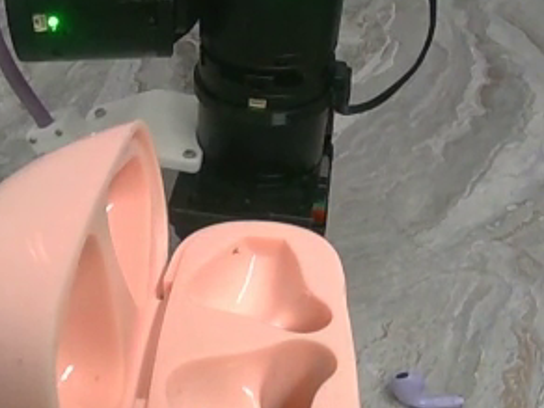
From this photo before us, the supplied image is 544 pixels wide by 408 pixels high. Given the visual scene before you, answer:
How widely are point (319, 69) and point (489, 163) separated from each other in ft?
0.68

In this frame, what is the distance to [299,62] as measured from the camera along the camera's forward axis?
281 millimetres

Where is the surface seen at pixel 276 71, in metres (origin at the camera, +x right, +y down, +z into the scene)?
(0.002, -0.051, 0.281)

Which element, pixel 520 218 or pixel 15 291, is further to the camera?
pixel 520 218

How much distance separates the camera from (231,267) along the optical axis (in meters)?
0.09

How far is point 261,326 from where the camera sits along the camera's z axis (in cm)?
7.6

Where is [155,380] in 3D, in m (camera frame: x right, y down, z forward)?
(-0.011, 0.016, 0.068)

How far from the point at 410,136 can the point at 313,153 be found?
179 mm

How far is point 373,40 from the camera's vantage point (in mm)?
563

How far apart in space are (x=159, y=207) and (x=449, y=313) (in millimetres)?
317

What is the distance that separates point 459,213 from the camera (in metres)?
0.43

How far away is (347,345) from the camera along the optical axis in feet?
0.24

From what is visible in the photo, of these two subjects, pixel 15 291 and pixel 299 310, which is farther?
pixel 299 310

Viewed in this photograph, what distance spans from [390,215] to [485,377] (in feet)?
0.37

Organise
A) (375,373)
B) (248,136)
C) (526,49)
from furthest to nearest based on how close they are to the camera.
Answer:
(526,49) > (375,373) > (248,136)

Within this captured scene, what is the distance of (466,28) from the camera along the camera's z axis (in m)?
0.56

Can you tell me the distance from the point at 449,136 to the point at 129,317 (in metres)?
0.43

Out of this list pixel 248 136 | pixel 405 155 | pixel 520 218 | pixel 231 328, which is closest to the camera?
pixel 231 328

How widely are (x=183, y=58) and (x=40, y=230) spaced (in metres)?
0.52

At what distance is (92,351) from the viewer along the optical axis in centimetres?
6.8

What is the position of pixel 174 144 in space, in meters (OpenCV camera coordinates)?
(-0.044, -0.027, 0.329)

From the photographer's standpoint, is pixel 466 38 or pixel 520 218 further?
pixel 466 38

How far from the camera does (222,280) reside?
8.6 centimetres
